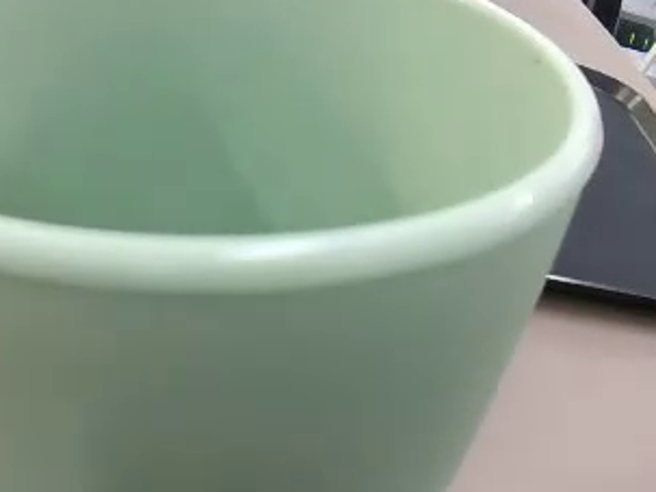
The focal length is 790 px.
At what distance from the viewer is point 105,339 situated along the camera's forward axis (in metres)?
0.052

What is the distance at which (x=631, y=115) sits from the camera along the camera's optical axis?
0.619 m

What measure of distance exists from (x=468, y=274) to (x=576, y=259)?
0.364 m

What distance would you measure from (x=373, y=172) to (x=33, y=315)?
0.228ft

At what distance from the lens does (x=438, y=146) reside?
0.341ft

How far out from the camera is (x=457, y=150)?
0.330ft

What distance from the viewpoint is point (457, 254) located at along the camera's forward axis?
0.058m

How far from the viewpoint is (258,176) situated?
121 mm

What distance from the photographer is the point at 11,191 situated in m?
0.106

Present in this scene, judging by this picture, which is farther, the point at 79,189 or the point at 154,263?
the point at 79,189

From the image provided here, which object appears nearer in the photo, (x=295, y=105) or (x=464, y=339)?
(x=464, y=339)

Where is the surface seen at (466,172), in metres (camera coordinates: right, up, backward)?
(0.018, 0.009, -0.099)

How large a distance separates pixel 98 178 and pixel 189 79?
0.021m

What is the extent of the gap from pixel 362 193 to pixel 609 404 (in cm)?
24.2

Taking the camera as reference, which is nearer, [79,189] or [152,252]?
[152,252]

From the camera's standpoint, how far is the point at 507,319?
2.69 inches

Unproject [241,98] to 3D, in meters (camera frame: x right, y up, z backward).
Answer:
(-0.013, 0.022, -0.116)

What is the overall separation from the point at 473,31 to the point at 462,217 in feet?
0.148

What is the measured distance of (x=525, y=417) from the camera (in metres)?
0.300

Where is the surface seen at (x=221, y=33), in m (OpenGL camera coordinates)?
(-0.015, 0.031, -0.112)
